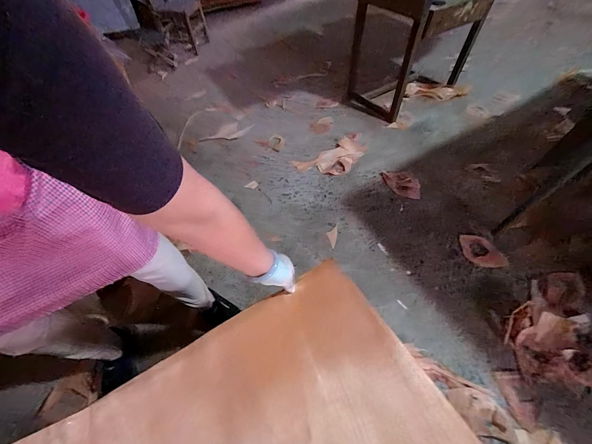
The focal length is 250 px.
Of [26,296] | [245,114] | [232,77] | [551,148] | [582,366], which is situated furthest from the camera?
[232,77]

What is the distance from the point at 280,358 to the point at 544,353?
0.860 metres

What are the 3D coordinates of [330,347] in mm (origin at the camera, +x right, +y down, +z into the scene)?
(77, 278, 554)

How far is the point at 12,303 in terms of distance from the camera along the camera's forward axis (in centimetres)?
43.6

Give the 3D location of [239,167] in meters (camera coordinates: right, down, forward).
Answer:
(-0.304, -0.295, 1.347)

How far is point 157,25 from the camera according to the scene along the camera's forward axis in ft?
6.804

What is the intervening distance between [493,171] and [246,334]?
4.342 ft

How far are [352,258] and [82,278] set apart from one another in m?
0.827

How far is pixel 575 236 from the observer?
0.966 m

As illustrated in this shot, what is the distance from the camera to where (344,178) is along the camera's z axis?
1.275 metres

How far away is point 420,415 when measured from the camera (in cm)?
47.0

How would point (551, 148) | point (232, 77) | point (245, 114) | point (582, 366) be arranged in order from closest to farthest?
1. point (582, 366)
2. point (551, 148)
3. point (245, 114)
4. point (232, 77)

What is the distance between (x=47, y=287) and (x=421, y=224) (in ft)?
4.038

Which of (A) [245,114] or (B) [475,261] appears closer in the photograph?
(B) [475,261]

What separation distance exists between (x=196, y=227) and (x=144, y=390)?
422 mm

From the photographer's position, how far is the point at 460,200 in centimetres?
117.7

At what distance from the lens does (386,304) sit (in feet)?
2.942

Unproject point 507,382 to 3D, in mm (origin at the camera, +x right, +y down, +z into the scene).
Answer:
(640, 486, 757)

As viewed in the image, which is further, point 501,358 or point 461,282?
point 461,282

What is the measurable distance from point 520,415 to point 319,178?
3.572 ft

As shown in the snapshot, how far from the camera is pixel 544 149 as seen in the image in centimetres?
110.4

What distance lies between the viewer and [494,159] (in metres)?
1.214

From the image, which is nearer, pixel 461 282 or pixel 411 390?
pixel 411 390
